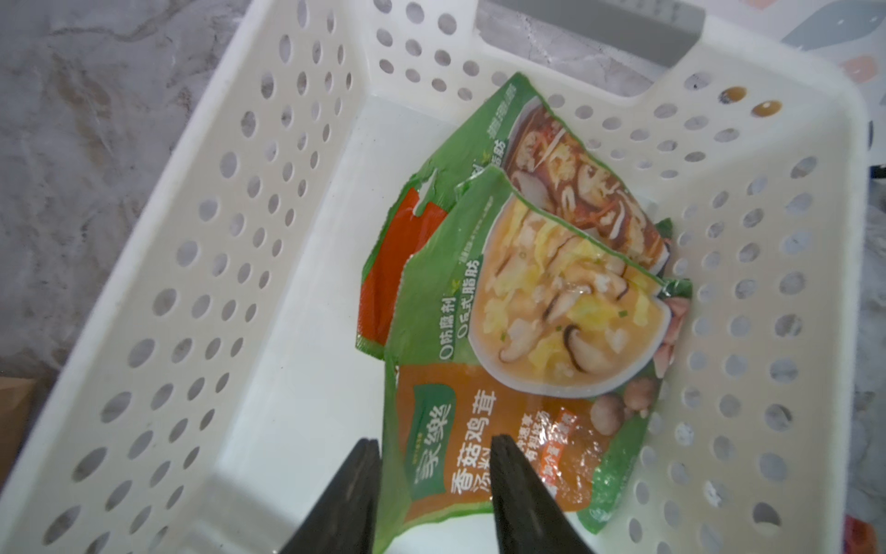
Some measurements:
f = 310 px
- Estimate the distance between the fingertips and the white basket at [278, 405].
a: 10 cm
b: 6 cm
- a
